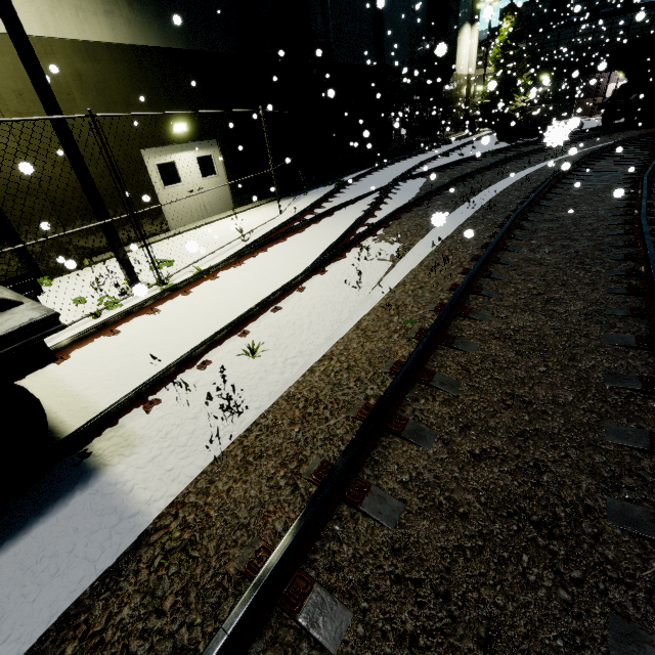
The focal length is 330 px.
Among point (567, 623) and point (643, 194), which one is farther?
point (643, 194)

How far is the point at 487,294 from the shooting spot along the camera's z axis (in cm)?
468

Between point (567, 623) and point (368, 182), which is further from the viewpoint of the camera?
point (368, 182)

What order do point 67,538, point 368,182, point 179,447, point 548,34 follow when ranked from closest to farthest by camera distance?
point 67,538
point 179,447
point 368,182
point 548,34

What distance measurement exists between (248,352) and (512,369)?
3.00 metres

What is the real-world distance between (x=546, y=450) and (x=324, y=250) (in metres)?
5.04

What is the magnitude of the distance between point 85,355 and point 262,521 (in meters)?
3.75

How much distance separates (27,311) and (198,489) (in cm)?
188

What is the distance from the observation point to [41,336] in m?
2.29

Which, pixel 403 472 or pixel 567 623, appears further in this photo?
pixel 403 472

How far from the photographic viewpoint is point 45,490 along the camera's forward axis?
2723 millimetres

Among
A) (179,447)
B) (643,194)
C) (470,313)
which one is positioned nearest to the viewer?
(179,447)

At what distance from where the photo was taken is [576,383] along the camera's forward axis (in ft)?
10.2

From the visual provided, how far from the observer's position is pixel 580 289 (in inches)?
179

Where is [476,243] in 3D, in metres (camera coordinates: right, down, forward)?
(2.96, -1.68, 6.52)

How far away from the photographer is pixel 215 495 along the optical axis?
2.64m

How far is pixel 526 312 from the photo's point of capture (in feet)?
13.8

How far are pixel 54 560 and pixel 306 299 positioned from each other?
3.91m

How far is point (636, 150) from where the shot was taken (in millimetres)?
13148

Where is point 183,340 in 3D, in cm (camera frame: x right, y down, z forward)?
(-201, 18, 458)

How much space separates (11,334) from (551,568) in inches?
144

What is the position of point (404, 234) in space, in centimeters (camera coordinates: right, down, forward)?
(181, -217, 766)

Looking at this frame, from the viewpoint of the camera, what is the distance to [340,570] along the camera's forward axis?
2031 millimetres
